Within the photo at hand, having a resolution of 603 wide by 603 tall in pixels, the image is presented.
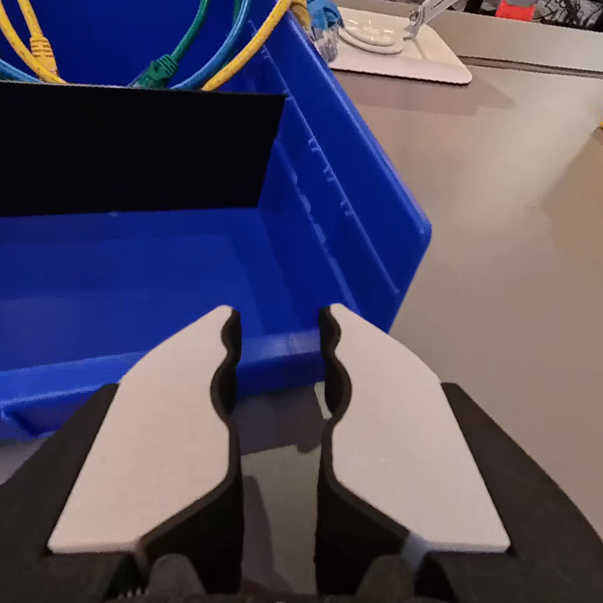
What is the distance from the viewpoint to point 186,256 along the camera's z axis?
0.25m

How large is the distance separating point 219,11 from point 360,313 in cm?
25.3

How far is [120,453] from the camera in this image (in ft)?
0.24

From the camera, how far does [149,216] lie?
264 millimetres

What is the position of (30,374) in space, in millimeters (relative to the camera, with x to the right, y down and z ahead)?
(-91, 25, 134)

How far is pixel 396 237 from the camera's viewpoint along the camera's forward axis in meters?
0.16

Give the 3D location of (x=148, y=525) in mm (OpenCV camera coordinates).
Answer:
(-24, 35, 60)

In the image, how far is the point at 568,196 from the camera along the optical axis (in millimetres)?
398

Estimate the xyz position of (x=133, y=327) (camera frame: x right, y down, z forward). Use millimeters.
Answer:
(-87, 14, 211)

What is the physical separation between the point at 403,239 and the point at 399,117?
12.50 inches

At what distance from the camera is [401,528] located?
0.201 ft

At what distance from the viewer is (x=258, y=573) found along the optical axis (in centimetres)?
15.4

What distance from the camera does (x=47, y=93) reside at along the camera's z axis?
196 mm

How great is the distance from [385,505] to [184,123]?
219 mm

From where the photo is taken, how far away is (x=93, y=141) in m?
0.22
